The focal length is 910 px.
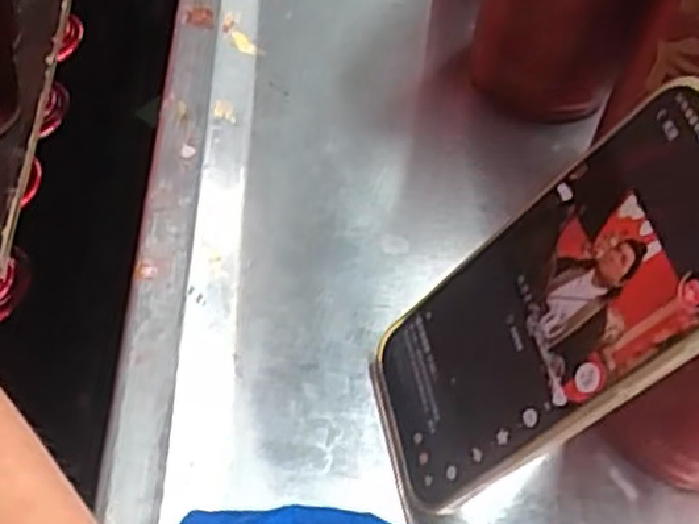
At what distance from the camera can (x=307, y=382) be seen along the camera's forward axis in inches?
14.39

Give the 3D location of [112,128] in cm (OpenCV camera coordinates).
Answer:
(-21.7, -12.2, 81.9)

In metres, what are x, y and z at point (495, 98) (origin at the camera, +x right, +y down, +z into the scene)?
(0.075, -0.085, 0.477)

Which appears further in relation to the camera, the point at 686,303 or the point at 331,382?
the point at 331,382

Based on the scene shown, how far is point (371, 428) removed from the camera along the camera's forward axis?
0.355 metres

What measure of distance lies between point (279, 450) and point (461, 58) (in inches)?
9.97

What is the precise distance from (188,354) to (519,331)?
0.133 meters

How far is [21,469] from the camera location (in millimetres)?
248

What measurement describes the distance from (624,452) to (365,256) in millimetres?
135

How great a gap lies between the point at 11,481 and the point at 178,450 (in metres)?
0.094

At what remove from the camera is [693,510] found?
34.8cm

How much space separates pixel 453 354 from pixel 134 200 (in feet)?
1.810

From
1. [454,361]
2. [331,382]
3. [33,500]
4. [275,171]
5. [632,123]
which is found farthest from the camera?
[275,171]

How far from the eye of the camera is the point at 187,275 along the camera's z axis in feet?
1.260

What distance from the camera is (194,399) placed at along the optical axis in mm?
348

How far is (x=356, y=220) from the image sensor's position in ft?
1.392

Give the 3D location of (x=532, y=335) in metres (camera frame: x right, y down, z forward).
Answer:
(0.059, 0.024, 0.305)

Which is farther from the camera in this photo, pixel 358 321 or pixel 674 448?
pixel 358 321

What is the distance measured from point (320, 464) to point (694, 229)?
6.22 inches

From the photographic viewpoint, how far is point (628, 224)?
0.284 meters

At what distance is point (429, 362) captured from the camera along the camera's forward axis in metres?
0.343

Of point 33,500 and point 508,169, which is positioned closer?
point 33,500

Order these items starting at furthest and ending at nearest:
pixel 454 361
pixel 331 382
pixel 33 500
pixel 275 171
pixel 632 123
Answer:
pixel 275 171
pixel 331 382
pixel 454 361
pixel 632 123
pixel 33 500
